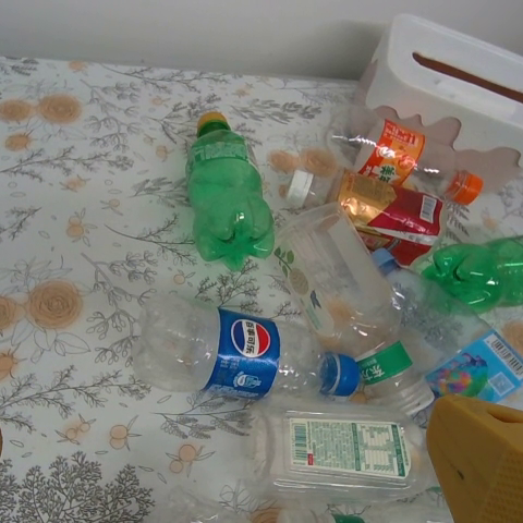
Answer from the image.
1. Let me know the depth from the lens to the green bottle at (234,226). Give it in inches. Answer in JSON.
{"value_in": 12.2}
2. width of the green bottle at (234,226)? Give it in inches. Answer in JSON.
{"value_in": 2.3}
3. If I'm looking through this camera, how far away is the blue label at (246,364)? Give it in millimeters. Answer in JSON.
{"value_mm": 266}
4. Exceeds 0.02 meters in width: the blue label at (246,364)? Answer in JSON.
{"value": true}
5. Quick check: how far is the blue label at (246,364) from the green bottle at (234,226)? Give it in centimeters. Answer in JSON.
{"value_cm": 10.0}
